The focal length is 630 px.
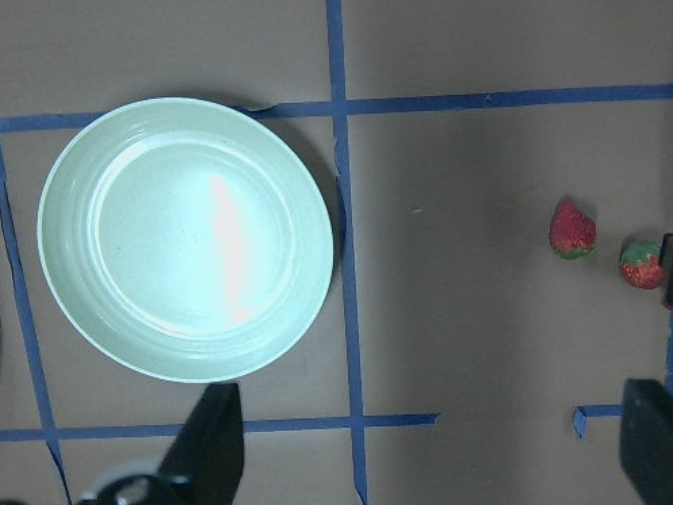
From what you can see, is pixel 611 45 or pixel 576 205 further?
pixel 576 205

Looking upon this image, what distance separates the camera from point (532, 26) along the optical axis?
401mm

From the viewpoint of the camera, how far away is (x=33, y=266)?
47.0cm

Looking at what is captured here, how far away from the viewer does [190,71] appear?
0.425 m

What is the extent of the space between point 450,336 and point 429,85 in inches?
7.09

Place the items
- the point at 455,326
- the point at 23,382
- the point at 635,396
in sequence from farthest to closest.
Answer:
the point at 23,382, the point at 455,326, the point at 635,396

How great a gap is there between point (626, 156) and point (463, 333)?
6.65 inches

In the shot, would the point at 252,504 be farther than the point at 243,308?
Yes

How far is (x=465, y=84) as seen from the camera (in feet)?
1.360

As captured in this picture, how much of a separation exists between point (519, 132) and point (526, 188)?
0.130 feet

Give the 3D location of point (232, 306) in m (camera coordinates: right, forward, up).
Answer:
(-0.074, 0.463, -0.039)

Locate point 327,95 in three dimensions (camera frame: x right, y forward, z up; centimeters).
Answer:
(-0.6, 42.3, 10.5)

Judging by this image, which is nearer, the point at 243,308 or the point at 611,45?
the point at 611,45

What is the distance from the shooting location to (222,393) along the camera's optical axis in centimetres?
13.8

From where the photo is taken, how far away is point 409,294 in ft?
1.497

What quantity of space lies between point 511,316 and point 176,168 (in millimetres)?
258

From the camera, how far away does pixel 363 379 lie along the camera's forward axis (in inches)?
18.79

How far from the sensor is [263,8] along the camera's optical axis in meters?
0.411

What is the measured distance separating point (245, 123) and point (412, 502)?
1.048 ft

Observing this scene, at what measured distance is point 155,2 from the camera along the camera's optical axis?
1.362 feet

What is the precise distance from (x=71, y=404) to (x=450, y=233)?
315 mm

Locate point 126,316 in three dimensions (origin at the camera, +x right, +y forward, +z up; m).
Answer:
(-0.149, 0.466, -0.045)

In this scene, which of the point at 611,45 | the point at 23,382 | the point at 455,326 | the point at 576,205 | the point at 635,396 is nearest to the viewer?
the point at 635,396
